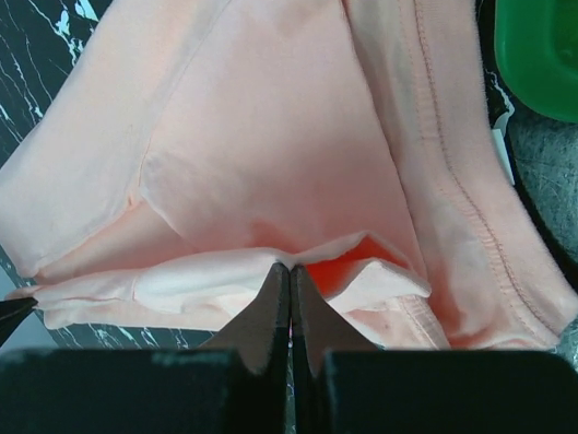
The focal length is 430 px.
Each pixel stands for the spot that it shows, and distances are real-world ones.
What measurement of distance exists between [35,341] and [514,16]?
91.8 cm

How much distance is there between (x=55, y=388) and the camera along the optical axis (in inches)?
1.29

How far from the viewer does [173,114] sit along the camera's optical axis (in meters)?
0.256

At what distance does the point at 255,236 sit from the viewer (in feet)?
0.875

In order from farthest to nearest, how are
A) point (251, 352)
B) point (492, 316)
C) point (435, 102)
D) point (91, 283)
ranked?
1. point (91, 283)
2. point (492, 316)
3. point (435, 102)
4. point (251, 352)

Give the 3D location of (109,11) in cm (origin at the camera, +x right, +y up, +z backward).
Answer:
(-10.1, 11.5, -23.9)

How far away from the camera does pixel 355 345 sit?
0.078 m

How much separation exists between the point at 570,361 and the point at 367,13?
18.5 cm

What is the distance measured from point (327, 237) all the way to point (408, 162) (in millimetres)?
65

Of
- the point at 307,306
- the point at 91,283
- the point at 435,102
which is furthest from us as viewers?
the point at 91,283

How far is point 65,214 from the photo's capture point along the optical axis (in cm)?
43.1

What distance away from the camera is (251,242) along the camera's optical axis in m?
0.270

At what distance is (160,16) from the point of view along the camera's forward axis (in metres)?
0.220

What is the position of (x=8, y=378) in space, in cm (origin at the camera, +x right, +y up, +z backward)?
(-2.2, -1.3, -3.3)

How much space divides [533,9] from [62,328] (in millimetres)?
786

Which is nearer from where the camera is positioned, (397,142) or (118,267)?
(397,142)

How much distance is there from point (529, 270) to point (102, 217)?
340 mm

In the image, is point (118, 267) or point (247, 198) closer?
point (247, 198)

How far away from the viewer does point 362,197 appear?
0.211 metres

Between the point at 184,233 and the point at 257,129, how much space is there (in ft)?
0.366

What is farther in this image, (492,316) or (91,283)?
(91,283)

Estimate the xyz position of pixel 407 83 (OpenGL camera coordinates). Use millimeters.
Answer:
(47, 54, -171)

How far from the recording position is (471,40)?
0.149 metres
